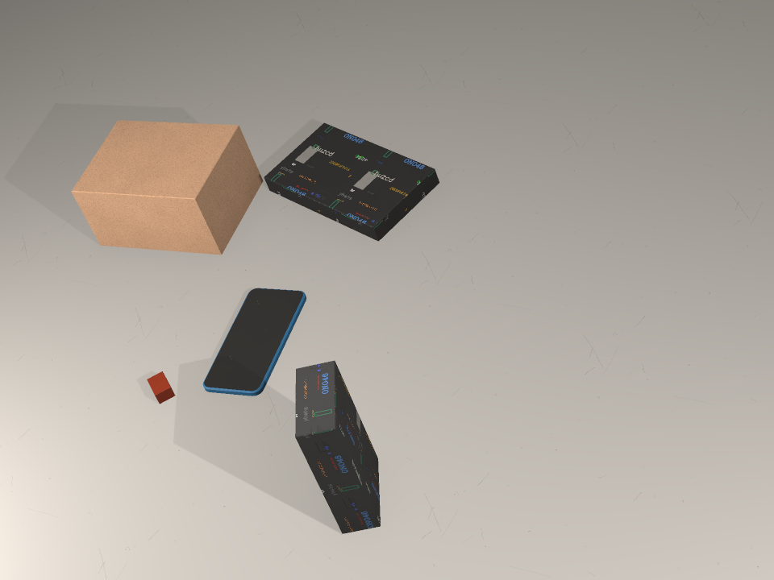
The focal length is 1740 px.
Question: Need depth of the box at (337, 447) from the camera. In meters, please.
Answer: Around 1.65 m

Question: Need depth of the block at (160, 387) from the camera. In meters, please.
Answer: Around 1.94 m

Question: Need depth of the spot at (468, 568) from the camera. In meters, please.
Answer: Around 1.68 m

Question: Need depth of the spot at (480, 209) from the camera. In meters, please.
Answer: Around 2.03 m

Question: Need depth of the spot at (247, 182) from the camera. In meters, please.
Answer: Around 2.14 m

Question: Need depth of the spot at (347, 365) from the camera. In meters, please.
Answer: Around 1.91 m

